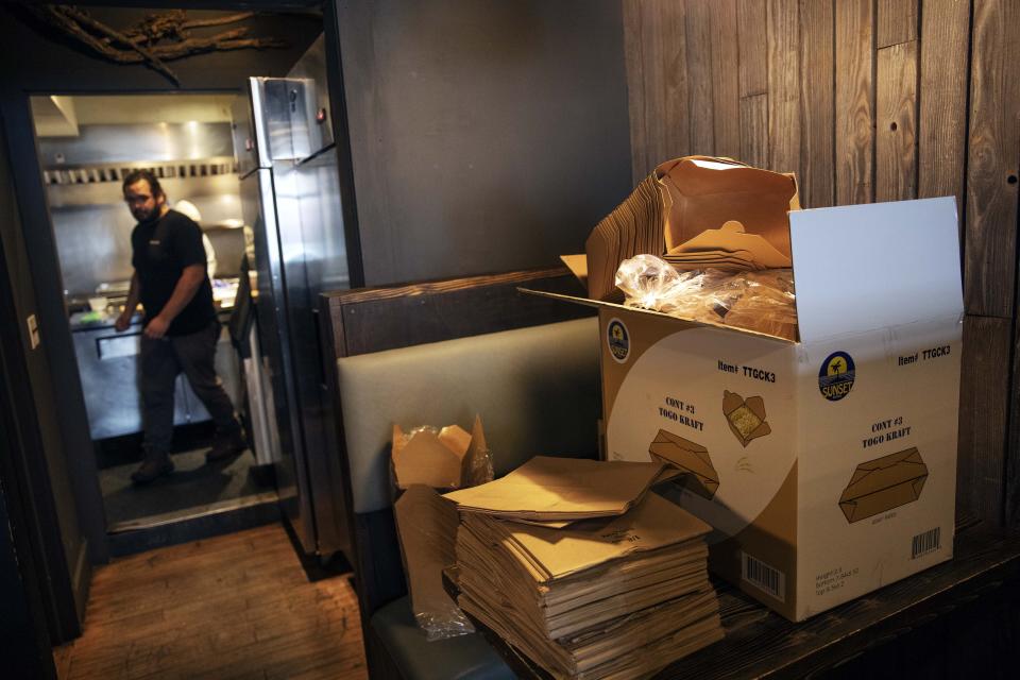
the spot at pixel (830, 109) ↔ the stainless steel refrigerator @ (298, 278) distance: 1.97 m.
the spot at pixel (677, 360) depth from viewpoint: 2.06 m.
est. distance the spot at pixel (677, 360) to the spot at pixel (549, 10): 1.31 m.
farther from lens, the spot at pixel (397, 172) or the stainless steel refrigerator: The stainless steel refrigerator.
lens-to-spot at pixel (830, 109) distance: 2.36 m.
the spot at pixel (549, 10) camera distance: 2.86 m.
